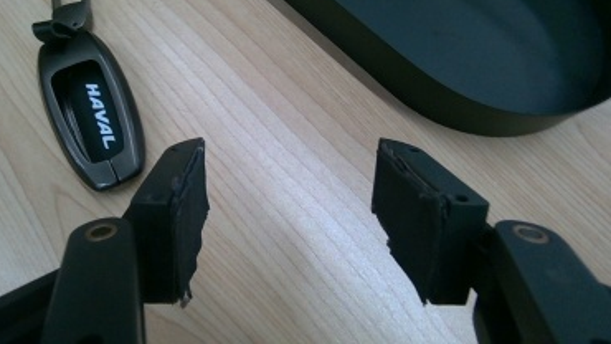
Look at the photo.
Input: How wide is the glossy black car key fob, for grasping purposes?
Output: ~0.039 m
